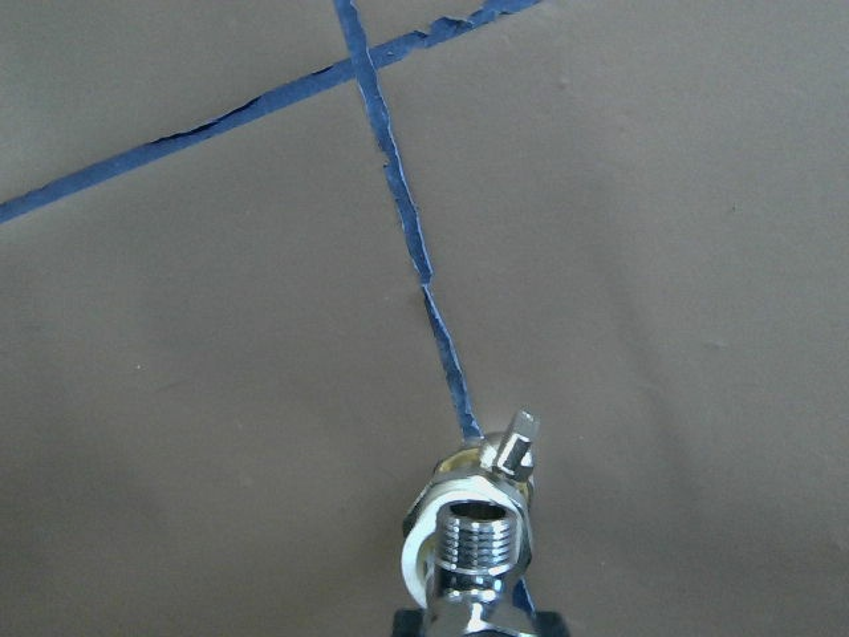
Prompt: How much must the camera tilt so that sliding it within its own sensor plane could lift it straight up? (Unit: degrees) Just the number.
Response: 77

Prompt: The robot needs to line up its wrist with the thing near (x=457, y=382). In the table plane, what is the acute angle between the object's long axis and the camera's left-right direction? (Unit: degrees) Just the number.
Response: 73

